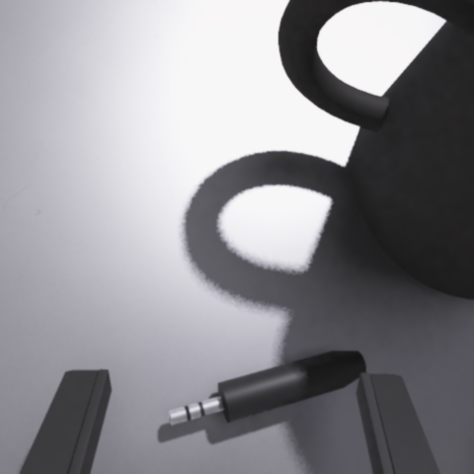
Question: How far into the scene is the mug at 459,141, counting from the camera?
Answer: Roughly 117 mm.

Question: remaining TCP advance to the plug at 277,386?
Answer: Roughly 11 mm.

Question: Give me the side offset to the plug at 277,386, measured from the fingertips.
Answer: Right: 10 mm.

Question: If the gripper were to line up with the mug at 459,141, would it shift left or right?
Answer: Right.

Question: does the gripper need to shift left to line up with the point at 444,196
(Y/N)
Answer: N.

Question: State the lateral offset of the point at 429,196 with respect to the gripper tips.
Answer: Right: 48 mm.

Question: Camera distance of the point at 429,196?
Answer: Roughly 133 mm.

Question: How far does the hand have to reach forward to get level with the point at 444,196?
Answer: Roughly 30 mm.

